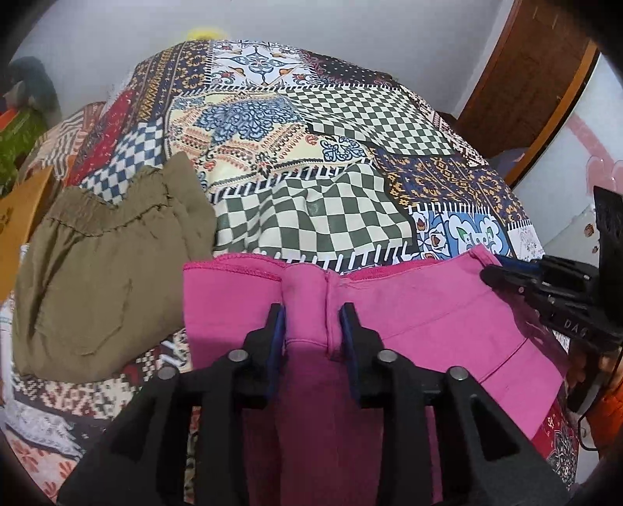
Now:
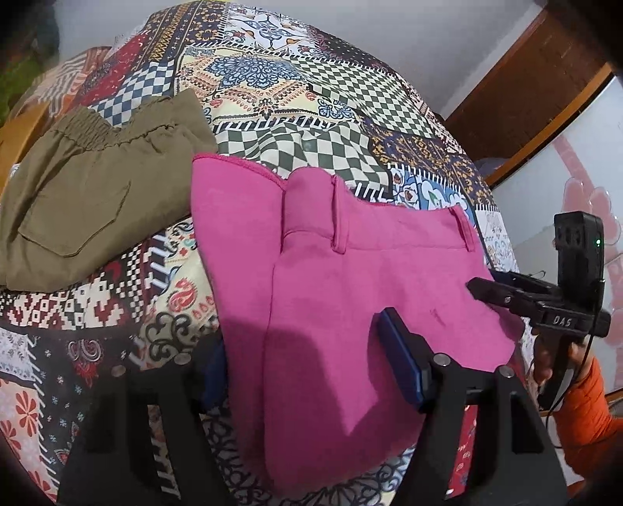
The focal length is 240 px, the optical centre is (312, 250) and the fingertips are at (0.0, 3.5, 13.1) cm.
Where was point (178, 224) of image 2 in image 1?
[184, 329]
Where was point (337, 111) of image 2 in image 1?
[345, 150]
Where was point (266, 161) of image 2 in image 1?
[266, 246]
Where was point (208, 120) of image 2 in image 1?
[204, 187]
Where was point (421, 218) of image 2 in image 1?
[438, 274]
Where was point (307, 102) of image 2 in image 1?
[309, 147]
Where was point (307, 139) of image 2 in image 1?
[313, 200]
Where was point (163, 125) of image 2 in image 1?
[155, 205]
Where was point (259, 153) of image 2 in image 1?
[259, 233]
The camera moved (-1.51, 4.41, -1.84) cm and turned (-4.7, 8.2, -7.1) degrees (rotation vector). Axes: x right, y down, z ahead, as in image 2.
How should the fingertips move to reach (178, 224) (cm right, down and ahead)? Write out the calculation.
In image 1: (184, 329)
Lens distortion: too large to triangulate
Depth by eye ~ 13.5 cm
Right of the camera ~ -8.6 cm
Down from the camera ~ -1.7 cm
Offset = (right, down, depth) - fingertips = (-8.6, -1.7, 13.5) - (0.0, 3.5, 13.1) = (-8.6, -5.2, 0.4) cm
If I closed now, would that point be between the fingertips? no
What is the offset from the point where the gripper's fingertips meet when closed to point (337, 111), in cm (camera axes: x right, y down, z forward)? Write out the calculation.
In image 1: (345, 150)
Lens distortion: too large to triangulate
Depth by eye ~ 25.3 cm
Right of the camera ~ 3.0 cm
Down from the camera ~ -16.8 cm
Offset = (right, down, depth) - fingertips = (3.0, -16.8, 25.3) - (0.0, 3.5, 13.1) = (3.0, -20.3, 12.2) cm
If I closed now, would that point be between the fingertips? no
